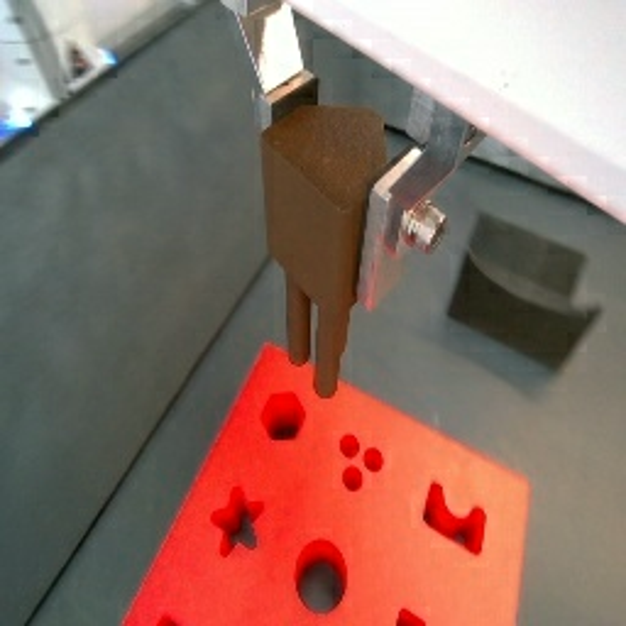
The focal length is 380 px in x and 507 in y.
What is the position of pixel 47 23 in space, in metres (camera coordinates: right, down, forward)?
(-0.297, -0.253, 0.438)

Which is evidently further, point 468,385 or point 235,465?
point 468,385

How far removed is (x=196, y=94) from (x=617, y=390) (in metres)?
0.494

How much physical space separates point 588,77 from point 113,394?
36.6 cm

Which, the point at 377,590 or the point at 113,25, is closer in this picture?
the point at 377,590

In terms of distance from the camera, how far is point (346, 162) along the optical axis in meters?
0.121

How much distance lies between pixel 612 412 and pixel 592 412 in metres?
0.018

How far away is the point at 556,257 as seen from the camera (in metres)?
0.425

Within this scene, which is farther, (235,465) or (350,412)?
(350,412)

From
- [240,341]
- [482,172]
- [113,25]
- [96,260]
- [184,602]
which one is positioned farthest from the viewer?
[113,25]

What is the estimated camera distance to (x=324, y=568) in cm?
30.4

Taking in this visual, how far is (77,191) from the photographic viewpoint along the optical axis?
1.106 ft

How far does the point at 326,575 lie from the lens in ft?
0.989

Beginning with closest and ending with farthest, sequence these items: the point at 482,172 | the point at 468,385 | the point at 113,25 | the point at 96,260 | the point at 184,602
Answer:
the point at 184,602
the point at 96,260
the point at 468,385
the point at 482,172
the point at 113,25

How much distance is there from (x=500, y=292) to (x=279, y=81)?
31.7 centimetres

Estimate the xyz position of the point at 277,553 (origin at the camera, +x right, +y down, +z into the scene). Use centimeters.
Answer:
(-2.0, 12.6, 26.8)

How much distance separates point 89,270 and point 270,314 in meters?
0.182

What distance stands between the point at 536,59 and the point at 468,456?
274mm

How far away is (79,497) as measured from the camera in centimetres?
32.0

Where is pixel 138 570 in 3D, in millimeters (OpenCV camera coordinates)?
(-137, 157, 310)

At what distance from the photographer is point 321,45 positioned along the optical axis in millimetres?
551

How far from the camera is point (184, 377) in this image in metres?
0.388

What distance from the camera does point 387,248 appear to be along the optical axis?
111 millimetres
